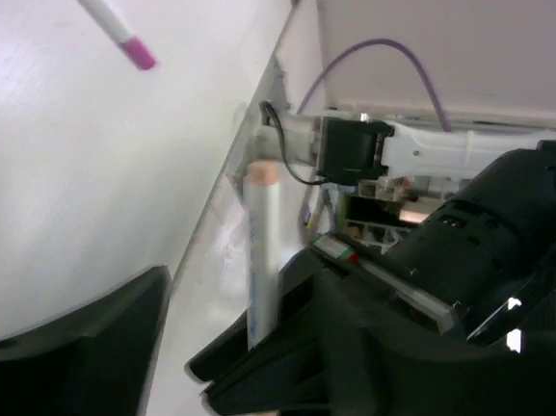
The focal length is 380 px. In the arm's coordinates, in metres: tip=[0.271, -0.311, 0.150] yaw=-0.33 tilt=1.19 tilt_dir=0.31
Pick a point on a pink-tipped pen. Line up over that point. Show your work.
Pink-tipped pen: at (116, 28)
Where the gripper would land: (11, 232)
Offset right in the picture ≈ 0.088 m
Offset up in the picture ≈ 0.119 m
Picture right, in the arm's axes = (cos(yaw), sin(yaw)) = (cos(-0.33), sin(-0.33)) = (0.946, -0.324)
Picture up, in the arm's axes = (-sin(yaw), cos(yaw)) = (0.324, 0.946)
Move = offset right × picture right + offset up × picture up = 0.088 × (0.946, -0.324) + 0.119 × (0.324, 0.946) = (0.122, 0.084) m
New position = tip + move = (0.271, -0.311) + (0.122, 0.084) = (0.393, -0.227) m
Length of the move = √(0.122² + 0.084²) = 0.148 m
Lined up already (within 0.02 m)? 0.148 ≥ 0.02, so no
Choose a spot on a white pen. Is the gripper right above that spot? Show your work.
White pen: at (262, 247)
Where the gripper would land: (11, 232)
Offset right in the picture ≈ 0.002 m
Offset up in the picture ≈ 0.012 m (measured in the arm's xy plane; from this camera angle, the point appears below the landing spot)
Picture right, in the arm's axes = (cos(yaw), sin(yaw)) = (cos(-0.33), sin(-0.33)) = (0.946, -0.324)
Picture up, in the arm's axes = (-sin(yaw), cos(yaw)) = (0.324, 0.946)
Move = offset right × picture right + offset up × picture up = 0.002 × (0.946, -0.324) + 0.012 × (0.324, 0.946) = (0.006, 0.011) m
New position = tip + move = (0.271, -0.311) + (0.006, 0.011) = (0.277, -0.300) m
Length of the move = √(0.006² + 0.011²) = 0.013 m
Lined up (within 0.02 m)? 0.013 < 0.02, so yes
